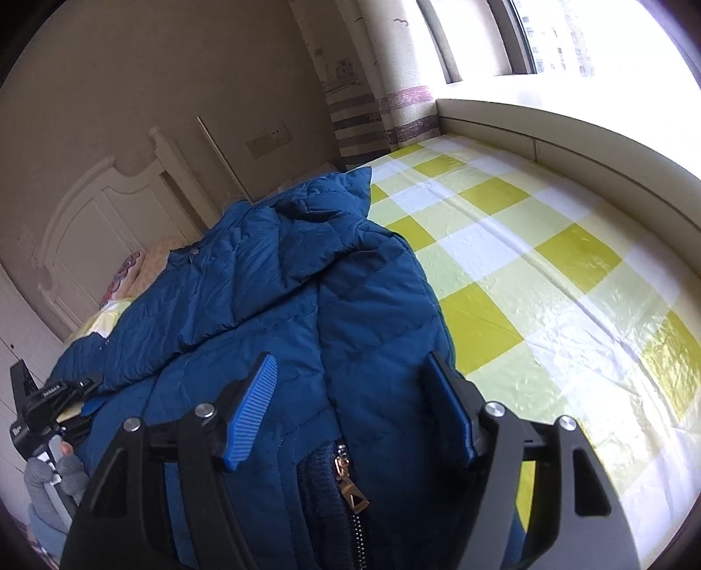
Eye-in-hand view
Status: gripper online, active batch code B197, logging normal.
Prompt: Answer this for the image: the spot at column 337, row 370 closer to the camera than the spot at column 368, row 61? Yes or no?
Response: Yes.

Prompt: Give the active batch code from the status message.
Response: B197

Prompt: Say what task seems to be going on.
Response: folding or arranging a jacket

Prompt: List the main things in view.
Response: blue padded jacket, checked sheet, headboard, curtain, window, grippers

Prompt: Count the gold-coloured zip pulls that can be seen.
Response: one

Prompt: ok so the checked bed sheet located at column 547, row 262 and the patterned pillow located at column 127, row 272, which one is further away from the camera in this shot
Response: The patterned pillow.

